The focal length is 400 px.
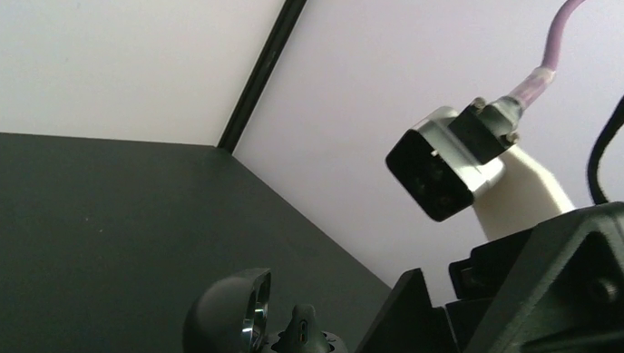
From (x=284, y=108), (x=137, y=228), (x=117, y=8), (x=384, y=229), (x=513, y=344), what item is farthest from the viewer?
(x=284, y=108)

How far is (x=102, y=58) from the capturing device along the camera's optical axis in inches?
22.34

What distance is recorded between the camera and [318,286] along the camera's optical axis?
57.1 centimetres

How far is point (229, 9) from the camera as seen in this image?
2.259 feet

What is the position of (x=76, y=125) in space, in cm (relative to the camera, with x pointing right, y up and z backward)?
(-36.2, 7.8, -59.5)

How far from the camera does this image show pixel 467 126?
16.3 cm

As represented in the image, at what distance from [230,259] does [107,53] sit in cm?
35.2

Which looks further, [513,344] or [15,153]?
[15,153]

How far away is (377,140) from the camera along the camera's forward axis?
71.5 centimetres

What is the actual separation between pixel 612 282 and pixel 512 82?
581 millimetres

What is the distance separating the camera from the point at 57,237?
15.72 inches

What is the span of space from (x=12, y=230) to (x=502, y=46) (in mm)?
684

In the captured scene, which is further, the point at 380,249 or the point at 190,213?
the point at 380,249

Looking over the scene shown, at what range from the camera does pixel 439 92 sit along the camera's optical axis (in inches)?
26.10

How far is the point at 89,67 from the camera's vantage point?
0.560m

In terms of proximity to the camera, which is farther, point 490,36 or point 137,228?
point 490,36

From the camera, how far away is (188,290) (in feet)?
1.405

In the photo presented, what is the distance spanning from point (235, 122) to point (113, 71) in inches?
11.92

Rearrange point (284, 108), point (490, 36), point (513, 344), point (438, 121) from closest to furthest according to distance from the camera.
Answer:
point (513, 344) < point (438, 121) < point (490, 36) < point (284, 108)

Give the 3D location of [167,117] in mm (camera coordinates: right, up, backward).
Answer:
(-267, 108, -720)

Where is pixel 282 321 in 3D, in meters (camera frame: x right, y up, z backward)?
(-0.035, -0.171, -0.461)

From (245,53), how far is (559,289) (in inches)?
29.68

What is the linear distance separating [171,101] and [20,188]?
0.321 metres
